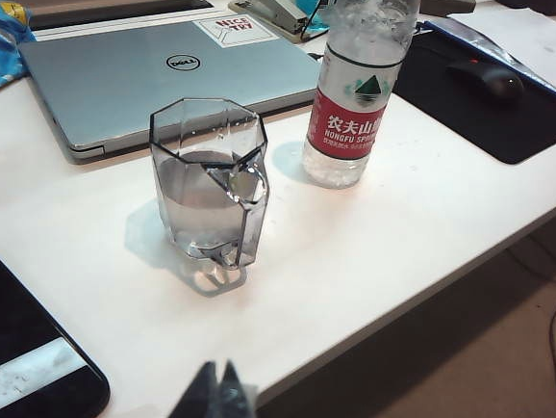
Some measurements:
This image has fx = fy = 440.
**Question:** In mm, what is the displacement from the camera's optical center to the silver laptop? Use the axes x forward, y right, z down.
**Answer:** (472, -171, -130)

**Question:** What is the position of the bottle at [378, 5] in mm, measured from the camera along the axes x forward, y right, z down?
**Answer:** (306, 82, -139)

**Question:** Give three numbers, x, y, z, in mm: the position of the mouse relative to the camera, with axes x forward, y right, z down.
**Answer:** (556, 294, -157)

